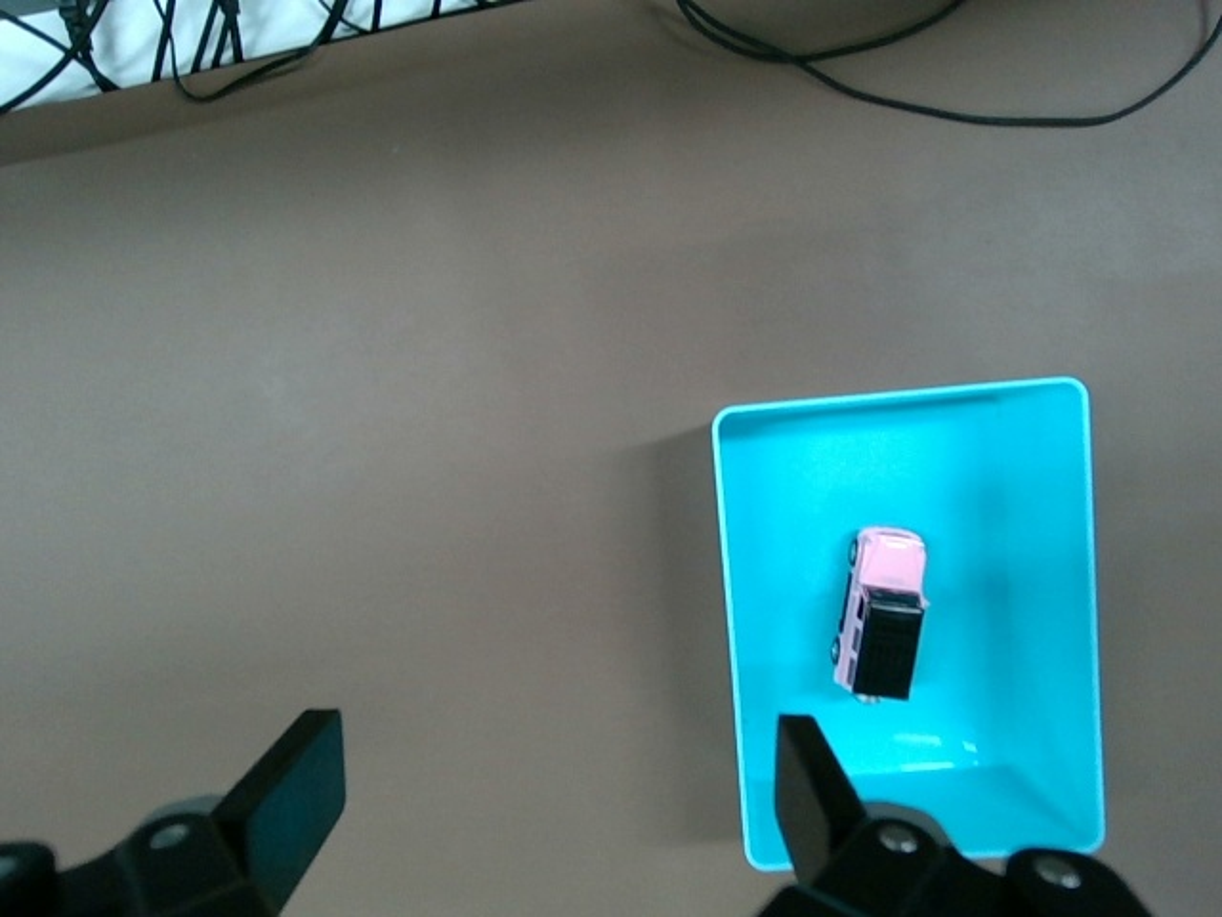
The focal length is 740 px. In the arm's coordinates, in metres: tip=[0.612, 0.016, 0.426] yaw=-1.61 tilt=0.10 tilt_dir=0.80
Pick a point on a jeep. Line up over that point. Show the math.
Jeep: at (883, 616)
Where the gripper would land: (636, 508)
Error right in the image ≈ 0.180 m
Error up in the image ≈ -0.074 m
Image right, in the arm's axes = (cos(yaw), sin(yaw)) = (cos(-1.61), sin(-1.61)) = (-0.039, -0.999)
Image up, in the arm's axes = (-sin(yaw), cos(yaw)) = (0.999, -0.039)
Move = error right · image right + error up · image up = 0.180 · (-0.039, -0.999) + (-0.074) · (0.999, -0.039) = (-0.081, -0.177) m
Target = tip + move = (0.612, 0.016) + (-0.081, -0.177) = (0.531, -0.161) m
Length of the move = √((-0.081)² + (-0.177)²) = 0.195 m
Lined up before moving (within 0.02 m)? 0.195 ≥ 0.02, so no
